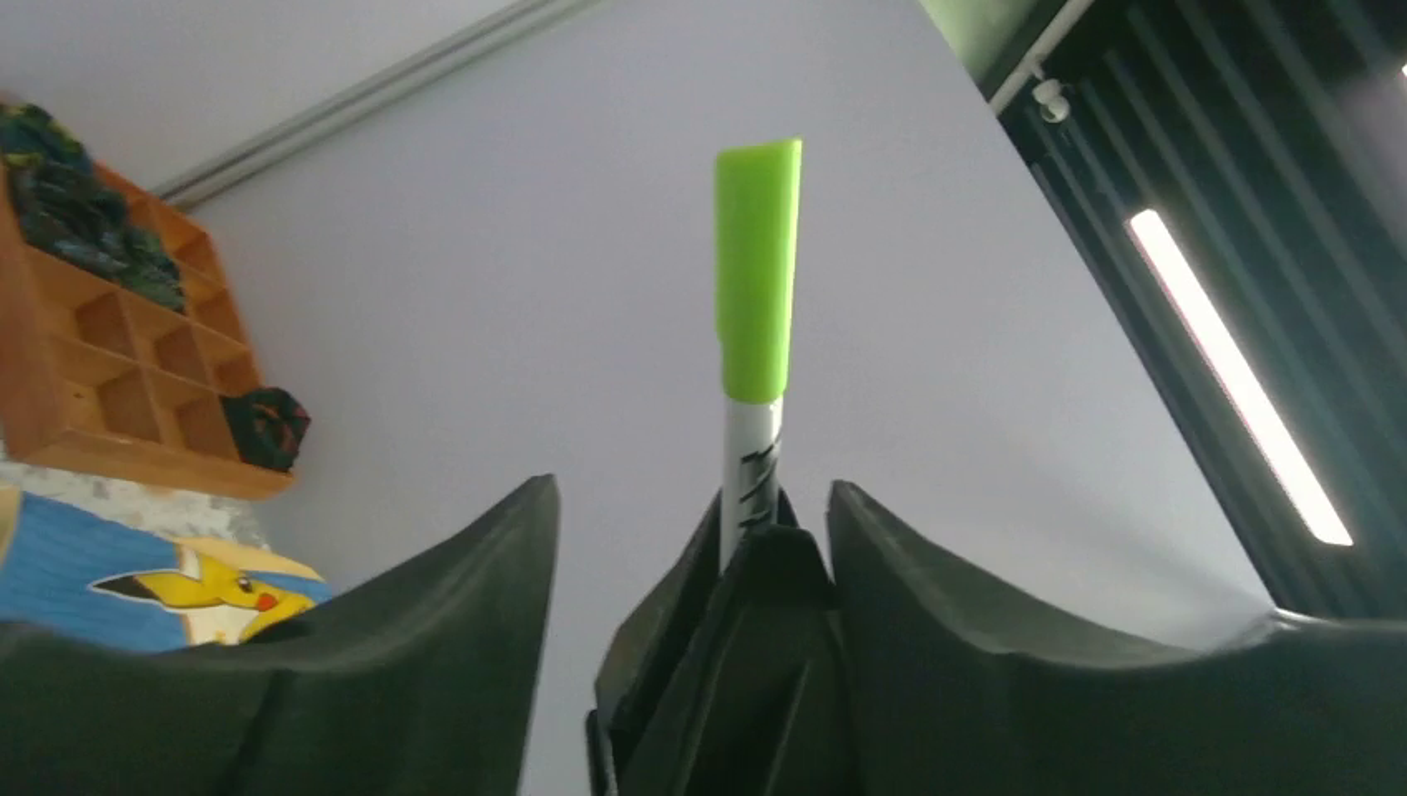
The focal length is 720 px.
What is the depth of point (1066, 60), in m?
2.171
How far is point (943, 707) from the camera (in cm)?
8.0
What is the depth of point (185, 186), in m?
0.829
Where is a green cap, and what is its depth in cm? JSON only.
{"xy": [759, 169], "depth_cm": 10.1}
